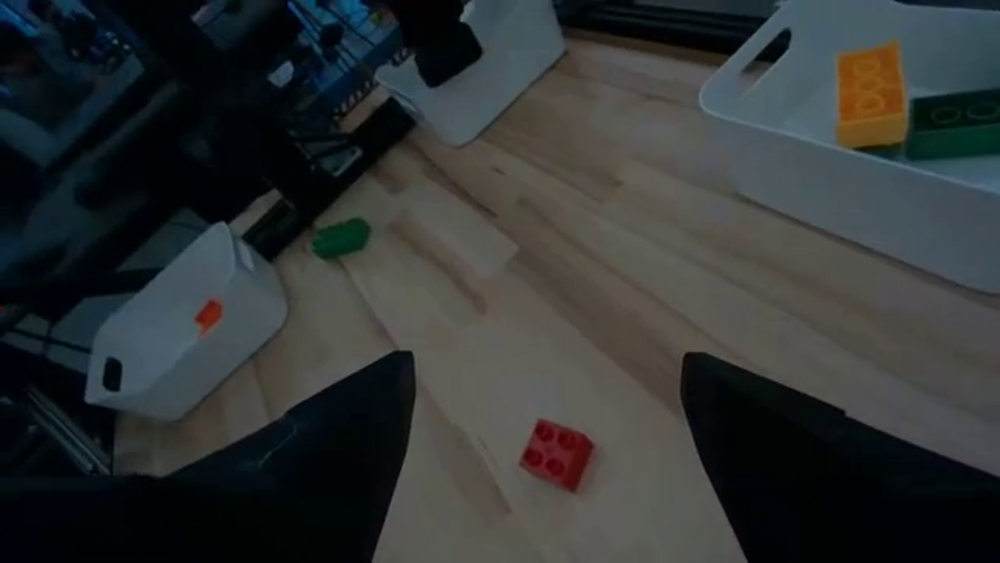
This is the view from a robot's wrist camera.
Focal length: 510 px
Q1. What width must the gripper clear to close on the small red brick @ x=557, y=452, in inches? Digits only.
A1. 1.4

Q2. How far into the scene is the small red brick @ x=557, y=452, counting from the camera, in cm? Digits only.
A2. 29.7

